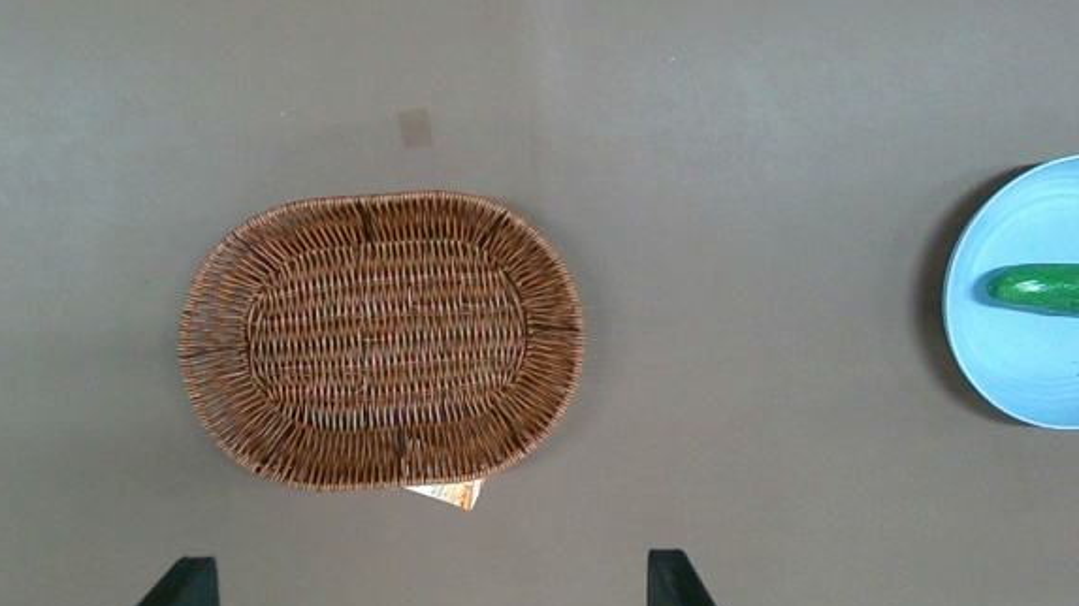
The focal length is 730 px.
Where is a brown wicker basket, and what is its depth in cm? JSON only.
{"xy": [383, 339], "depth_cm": 57.5}
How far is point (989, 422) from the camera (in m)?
0.603
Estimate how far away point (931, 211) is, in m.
0.582
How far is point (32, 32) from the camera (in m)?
0.547
